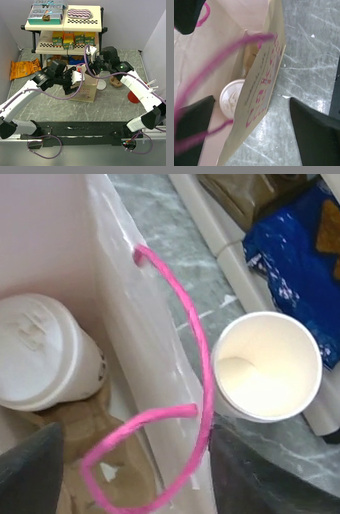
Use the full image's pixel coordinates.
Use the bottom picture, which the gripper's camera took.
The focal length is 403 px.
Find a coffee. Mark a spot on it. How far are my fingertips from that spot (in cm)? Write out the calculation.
Where the fingertips would meet: at (136, 433), depth ≈ 14.9 cm
Coffee: at (33, 353), depth ≈ 28.9 cm
Forward = object depth − fingertip depth = 28.9 − 14.9 = 14.0 cm
Right of the fingertips ≈ -7.9 cm
Down from the fingertips ≈ -4.0 cm
Straight-line distance = √(forward² + right² + down²) = √(14.0² + (-7.9)² + (-4.0)²) = 16.6 cm
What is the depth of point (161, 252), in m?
0.465
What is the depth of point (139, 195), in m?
0.475
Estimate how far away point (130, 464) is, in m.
0.397
